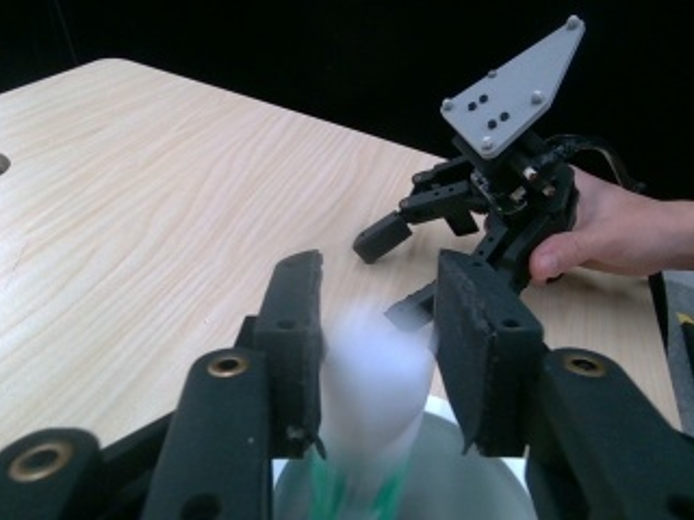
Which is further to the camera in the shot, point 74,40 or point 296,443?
point 74,40

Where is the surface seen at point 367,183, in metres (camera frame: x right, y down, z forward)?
(0.018, -0.069, 0.422)

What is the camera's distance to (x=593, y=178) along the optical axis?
29.6 centimetres

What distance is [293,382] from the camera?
0.248 feet

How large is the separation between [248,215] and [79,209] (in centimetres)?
12.0

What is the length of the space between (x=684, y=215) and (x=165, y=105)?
0.447 meters

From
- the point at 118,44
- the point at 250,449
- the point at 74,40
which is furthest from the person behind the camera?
the point at 74,40

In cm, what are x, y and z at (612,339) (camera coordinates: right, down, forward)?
(18.3, 5.5, 32.7)

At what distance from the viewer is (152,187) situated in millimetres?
363

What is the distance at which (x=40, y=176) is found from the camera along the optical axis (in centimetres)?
34.9

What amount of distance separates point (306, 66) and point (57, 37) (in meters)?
0.726

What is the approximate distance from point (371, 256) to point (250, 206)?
0.106 metres

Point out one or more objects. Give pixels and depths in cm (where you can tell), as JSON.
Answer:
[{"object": "blurred marker", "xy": [374, 380]}, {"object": "cup", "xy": [467, 473], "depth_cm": 15.1}]

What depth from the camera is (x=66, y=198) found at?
33.6cm

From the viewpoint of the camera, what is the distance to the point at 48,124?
0.403m

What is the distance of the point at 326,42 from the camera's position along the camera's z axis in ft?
2.434

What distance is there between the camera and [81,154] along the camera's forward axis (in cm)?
37.9

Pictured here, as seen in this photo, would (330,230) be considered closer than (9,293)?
No
